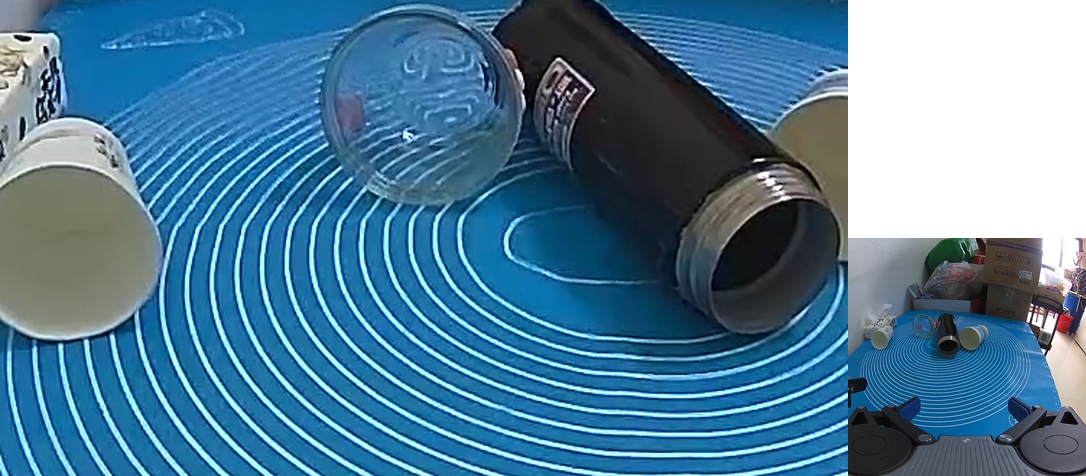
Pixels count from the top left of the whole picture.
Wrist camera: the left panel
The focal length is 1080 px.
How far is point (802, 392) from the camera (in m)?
0.348
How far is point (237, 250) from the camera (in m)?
0.429
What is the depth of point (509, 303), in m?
0.394
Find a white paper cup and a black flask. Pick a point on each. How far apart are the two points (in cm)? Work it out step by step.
White paper cup: at (62, 237), depth ≈ 36.5 cm
Black flask: at (676, 158), depth ≈ 36.6 cm
Difference across the image ≈ 21.8 cm
Depth difference = 36.6 − 36.5 = 0.1 cm
Straight-line distance = √(difference across the image² + depth difference²) = √(21.8² + 0.1²) = 21.8 cm
